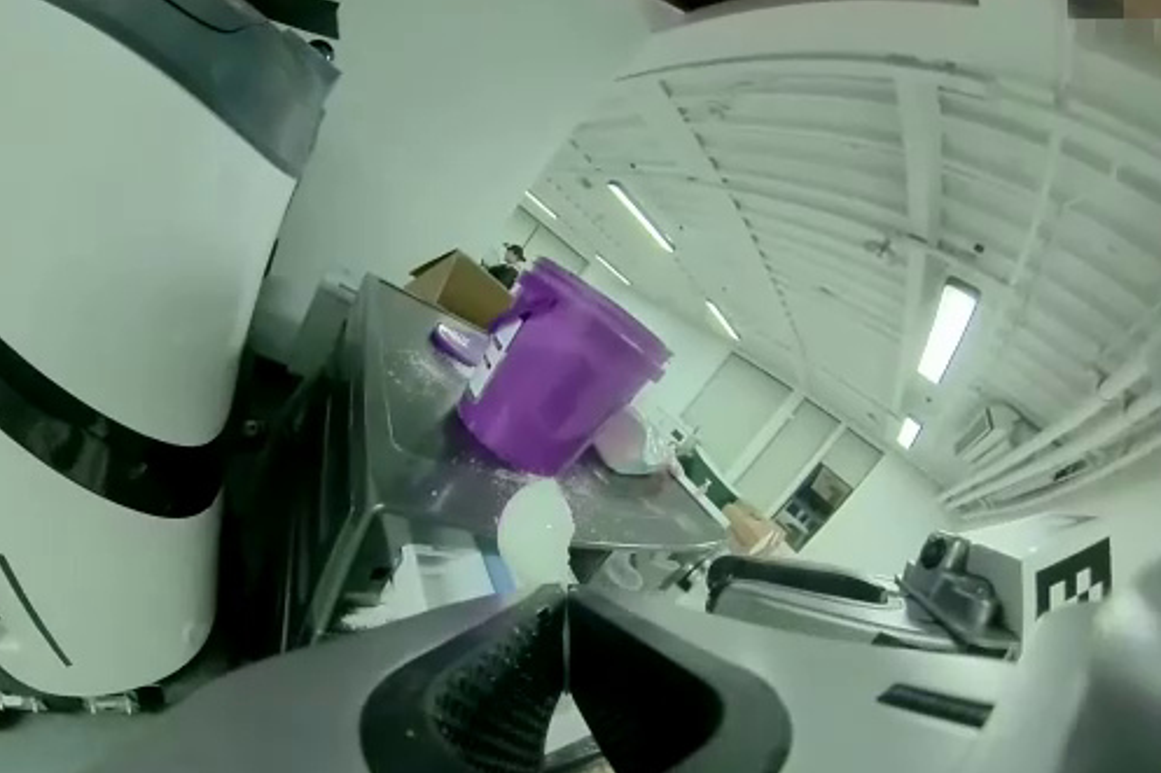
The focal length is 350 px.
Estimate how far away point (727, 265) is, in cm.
372.5
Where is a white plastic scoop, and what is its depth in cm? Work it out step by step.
Pixel: (536, 528)
Edges: (496, 534), (573, 534)
Apparent size = 573 − 496 = 77 px
Physical size ≈ 3.0 cm
Distance from the camera = focal length × physical size / apparent size = 350 × 3.0 / 77 = 13.6 cm
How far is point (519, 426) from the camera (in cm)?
30.1
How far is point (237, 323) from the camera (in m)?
0.29
